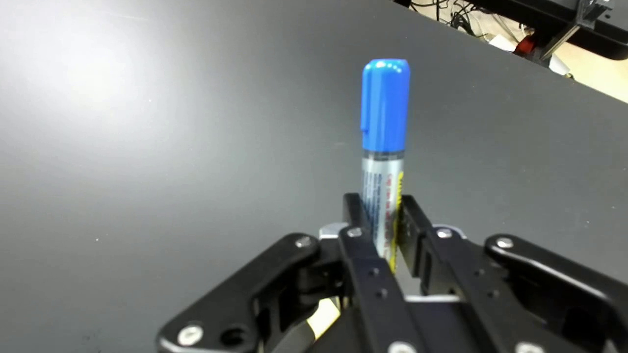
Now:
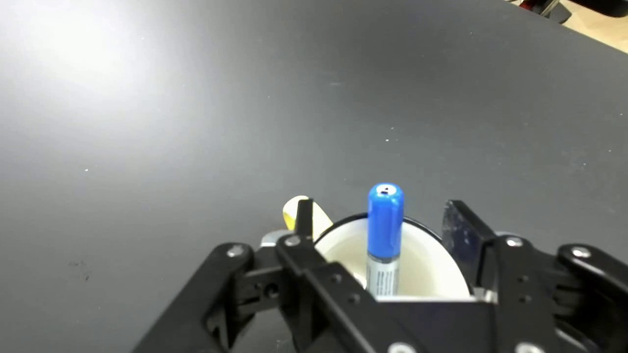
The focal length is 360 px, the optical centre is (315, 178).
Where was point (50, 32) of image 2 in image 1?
[58, 96]
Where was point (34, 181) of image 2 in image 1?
[46, 252]
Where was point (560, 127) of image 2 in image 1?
[561, 183]
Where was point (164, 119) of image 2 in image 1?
[171, 185]
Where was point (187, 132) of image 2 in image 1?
[194, 197]
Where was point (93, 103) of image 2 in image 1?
[102, 169]
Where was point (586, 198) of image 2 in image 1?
[588, 257]
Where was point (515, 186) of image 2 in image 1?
hidden
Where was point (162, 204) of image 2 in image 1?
[170, 273]
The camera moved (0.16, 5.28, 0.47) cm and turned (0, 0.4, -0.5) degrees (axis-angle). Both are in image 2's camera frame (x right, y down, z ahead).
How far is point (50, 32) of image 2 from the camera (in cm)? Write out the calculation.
In image 1: (58, 96)
Lens distortion: small
Corrected for the turn = (58, 96) rotated by (0, -0.4, 0.5) degrees = (55, 93)
Disparity in y = 93 - 32 = 61 px
Pixels from centre = 93 - 178 = -85 px
Depth = (focal length * move down - pixels from centre * move ahead) / disparity = (360 * 5.28 - (-85) * 0.47) / 61 = (1900.8 - (-39.95)) / 61 = 1940.75 / 61 = 31.8 cm
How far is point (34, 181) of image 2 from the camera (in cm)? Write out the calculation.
In image 1: (46, 252)
Lens distortion: small
Corrected for the turn = (46, 252) rotated by (0, -0.4, 0.5) degrees = (41, 250)
Disparity in y = 250 - 181 = 69 px
Pixels from centre = 250 - 178 = 72 px
Depth = (focal length * move down - pixels from centre * move ahead) / disparity = (360 * 5.28 - 72 * 0.47) / 69 = (1900.8 - 33.84) / 69 = 1866.96 / 69 = 27.1 cm
